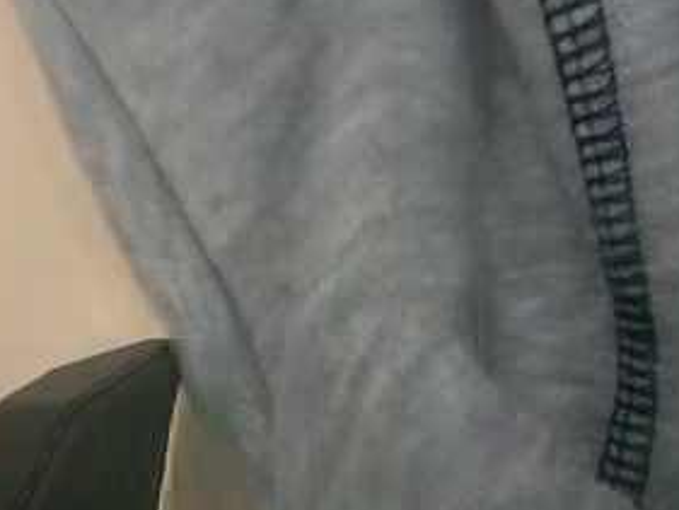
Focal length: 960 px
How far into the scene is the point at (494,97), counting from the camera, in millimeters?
95 mm
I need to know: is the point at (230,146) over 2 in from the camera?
yep
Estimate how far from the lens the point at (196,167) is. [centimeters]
9.9 cm
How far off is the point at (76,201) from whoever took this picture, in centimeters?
11.5 cm
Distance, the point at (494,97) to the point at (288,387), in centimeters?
3.5 cm
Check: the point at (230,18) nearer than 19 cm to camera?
yep
